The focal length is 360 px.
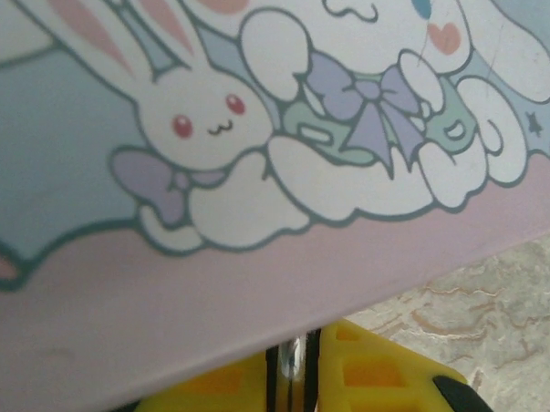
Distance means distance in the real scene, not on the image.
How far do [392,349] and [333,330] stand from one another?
0.50 inches

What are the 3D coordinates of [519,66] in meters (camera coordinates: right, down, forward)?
(0.051, -0.029, 0.072)

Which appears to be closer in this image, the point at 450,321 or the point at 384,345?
the point at 384,345

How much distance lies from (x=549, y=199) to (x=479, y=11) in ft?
0.13

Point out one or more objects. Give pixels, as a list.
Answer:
- pastel cartoon tin (289, 124)

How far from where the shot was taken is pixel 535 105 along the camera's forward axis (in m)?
0.07

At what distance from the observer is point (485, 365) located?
0.541 feet

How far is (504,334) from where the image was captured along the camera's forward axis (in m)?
0.18

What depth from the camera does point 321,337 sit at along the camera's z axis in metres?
0.08

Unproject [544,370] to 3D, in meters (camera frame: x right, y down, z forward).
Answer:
(0.147, 0.089, 0.188)

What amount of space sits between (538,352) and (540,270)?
0.05 meters

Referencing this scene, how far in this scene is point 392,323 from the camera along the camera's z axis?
141mm

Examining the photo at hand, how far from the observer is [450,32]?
0.202ft

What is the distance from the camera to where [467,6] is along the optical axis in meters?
0.07

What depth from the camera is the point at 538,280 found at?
20.3 cm

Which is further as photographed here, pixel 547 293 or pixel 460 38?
pixel 547 293

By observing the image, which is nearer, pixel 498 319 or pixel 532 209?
pixel 532 209
